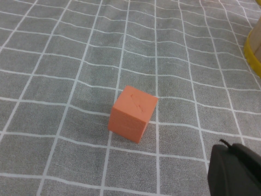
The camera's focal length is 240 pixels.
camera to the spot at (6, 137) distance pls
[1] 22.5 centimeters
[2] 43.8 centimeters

1

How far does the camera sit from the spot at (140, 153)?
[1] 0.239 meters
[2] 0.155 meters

1

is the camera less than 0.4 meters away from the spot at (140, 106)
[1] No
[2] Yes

2

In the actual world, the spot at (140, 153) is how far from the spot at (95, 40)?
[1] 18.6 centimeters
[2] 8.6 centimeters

1

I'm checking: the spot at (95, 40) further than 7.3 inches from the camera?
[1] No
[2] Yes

2

